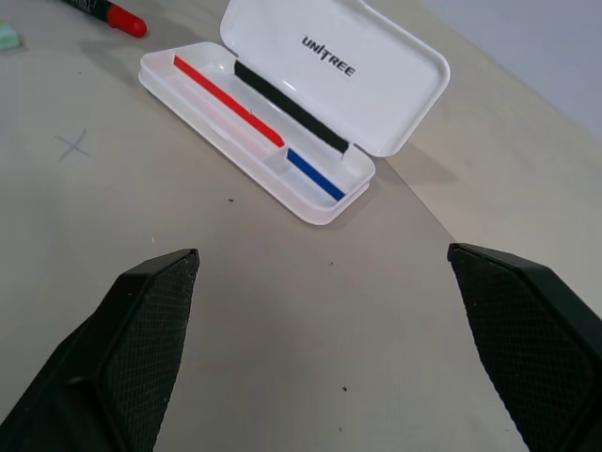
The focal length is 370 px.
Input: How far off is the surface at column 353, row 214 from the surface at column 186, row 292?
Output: Roughly 7.6 inches
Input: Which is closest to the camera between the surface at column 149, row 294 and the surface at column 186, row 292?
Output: The surface at column 149, row 294
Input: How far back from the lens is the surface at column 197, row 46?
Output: Roughly 12.5 inches
